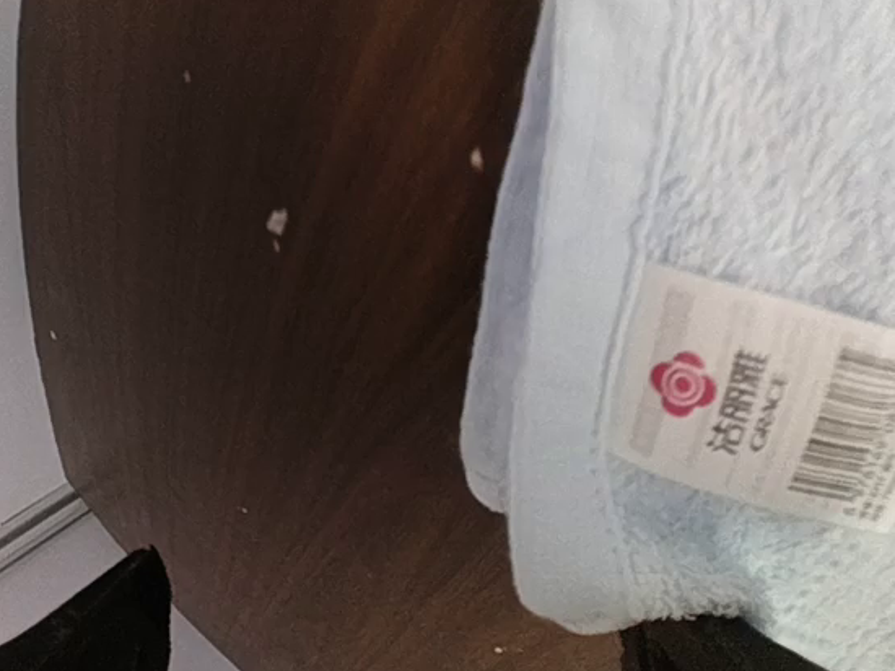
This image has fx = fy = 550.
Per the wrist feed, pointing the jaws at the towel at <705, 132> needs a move up.
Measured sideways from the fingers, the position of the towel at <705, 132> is 3.8 cm right.
